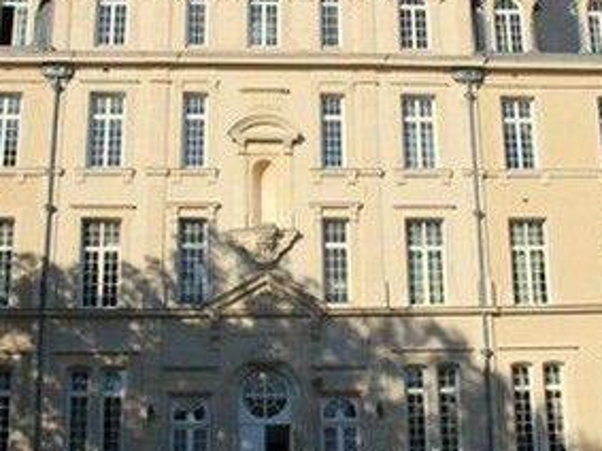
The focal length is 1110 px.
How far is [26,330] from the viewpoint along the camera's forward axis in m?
30.4

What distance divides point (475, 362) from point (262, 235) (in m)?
6.88

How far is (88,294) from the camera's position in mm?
30915

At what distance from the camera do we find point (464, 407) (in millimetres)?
30622

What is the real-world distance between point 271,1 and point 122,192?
287 inches

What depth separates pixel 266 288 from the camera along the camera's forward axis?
30481 mm

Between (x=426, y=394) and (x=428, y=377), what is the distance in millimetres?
465

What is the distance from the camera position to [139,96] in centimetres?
3203

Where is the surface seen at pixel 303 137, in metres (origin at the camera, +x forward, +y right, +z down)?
(31.79, 0.06, -2.54)

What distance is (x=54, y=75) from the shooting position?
105ft

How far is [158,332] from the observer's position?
3032 cm

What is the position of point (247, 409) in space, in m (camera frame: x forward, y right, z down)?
(30.28, -1.42, 4.95)

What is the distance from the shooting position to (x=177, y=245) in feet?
102

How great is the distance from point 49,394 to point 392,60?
1340 centimetres

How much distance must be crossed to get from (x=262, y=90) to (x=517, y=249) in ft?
28.6

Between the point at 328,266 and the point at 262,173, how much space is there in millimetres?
3318

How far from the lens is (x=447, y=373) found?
101ft

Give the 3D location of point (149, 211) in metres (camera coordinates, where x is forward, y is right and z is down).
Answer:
(31.10, -4.19, -0.39)
